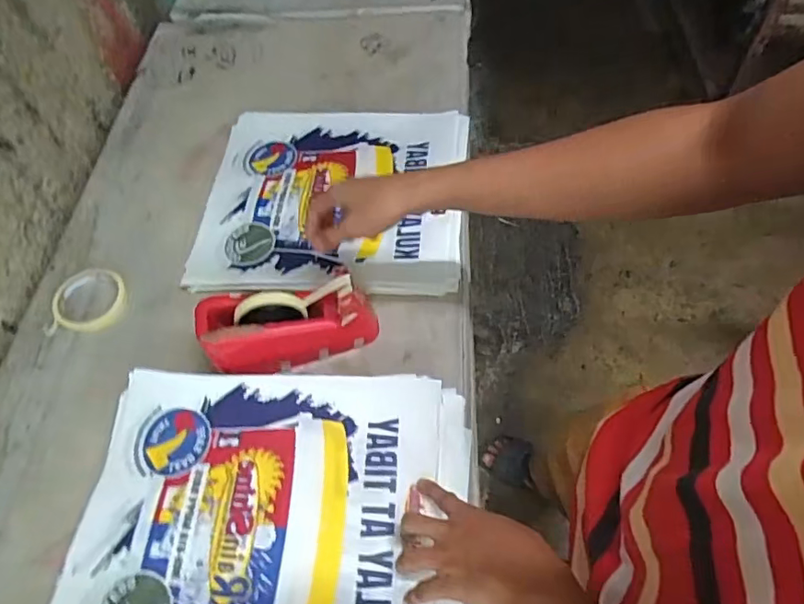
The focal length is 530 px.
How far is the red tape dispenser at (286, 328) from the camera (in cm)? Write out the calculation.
Endpoints: (198, 342), (374, 311)
Physical size: about 21.5 cm
Apparent size = sqrt((374 - 198)^2 + (342 - 311)^2) = 179 px
Distance = focal length * physical size / apparent size = 530 * 21.5 / 179 = 63.7 cm
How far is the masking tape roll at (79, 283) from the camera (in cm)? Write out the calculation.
Endpoints: (51, 301), (127, 301)
Physical size: about 10.5 cm
Apparent size = 127 - 51 = 76 px
Distance = focal length * physical size / apparent size = 530 * 10.5 / 76 = 73.2 cm
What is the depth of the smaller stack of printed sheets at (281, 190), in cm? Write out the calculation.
Endpoints: (203, 211), (462, 214)
Physical size: about 39.5 cm
Apparent size = sqrt((462 - 203)^2 + (214 - 211)^2) = 259 px
Distance = focal length * physical size / apparent size = 530 * 39.5 / 259 = 80.8 cm
